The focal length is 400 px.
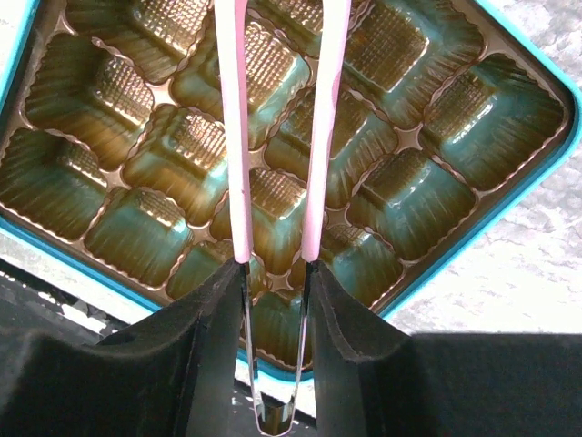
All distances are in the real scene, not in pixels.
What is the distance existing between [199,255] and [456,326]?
0.561ft

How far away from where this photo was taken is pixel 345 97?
189 mm

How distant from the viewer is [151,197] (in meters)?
0.214

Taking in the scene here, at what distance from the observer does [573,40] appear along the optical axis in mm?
177

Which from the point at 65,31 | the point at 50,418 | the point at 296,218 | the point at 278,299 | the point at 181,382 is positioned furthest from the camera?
the point at 278,299

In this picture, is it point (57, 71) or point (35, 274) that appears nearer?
point (57, 71)

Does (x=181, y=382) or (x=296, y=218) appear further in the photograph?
(x=296, y=218)

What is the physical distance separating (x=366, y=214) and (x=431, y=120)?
0.185 feet

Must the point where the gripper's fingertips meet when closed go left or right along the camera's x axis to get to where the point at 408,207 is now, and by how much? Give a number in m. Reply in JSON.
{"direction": "right", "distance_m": 0.067}

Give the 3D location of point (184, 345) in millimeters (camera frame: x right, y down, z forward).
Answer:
(-19, 22, 69)

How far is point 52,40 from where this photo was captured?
5.54 inches

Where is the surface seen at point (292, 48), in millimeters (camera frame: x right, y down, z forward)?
(1, -77, 178)

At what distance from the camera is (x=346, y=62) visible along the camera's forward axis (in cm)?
18.2

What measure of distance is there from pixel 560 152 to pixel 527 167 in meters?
0.012

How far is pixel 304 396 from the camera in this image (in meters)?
0.296

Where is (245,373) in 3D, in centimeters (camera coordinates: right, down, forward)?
(-3.3, 11.2, 28.5)

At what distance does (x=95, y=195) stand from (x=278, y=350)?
5.08 inches

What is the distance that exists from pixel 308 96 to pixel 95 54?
0.098 metres

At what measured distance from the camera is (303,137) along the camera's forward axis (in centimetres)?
19.7

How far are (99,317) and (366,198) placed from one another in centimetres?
19.8

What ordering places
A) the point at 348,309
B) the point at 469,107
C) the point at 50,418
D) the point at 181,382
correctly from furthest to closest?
the point at 469,107 > the point at 348,309 > the point at 181,382 > the point at 50,418

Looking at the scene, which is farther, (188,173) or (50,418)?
(188,173)

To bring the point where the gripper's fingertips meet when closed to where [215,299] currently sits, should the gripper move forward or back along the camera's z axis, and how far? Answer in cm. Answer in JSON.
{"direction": "back", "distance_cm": 5.1}

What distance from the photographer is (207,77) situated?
0.583ft

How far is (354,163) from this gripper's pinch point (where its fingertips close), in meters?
0.070

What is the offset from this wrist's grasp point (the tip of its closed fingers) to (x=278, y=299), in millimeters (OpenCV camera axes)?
(-2, 32, 94)

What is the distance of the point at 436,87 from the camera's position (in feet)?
0.501
